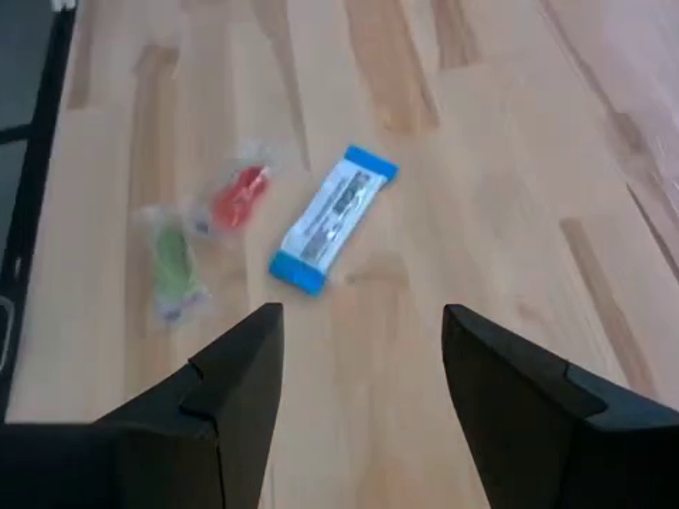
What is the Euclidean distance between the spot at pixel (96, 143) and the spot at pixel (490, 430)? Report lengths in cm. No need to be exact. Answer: 33 cm
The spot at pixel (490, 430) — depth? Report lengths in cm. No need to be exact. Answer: 8 cm
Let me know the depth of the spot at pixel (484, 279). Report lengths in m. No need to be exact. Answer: 0.25 m
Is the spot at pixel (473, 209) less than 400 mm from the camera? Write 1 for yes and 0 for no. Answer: 1
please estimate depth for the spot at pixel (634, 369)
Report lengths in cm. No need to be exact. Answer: 22 cm
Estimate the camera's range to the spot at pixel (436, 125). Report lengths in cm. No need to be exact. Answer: 30 cm
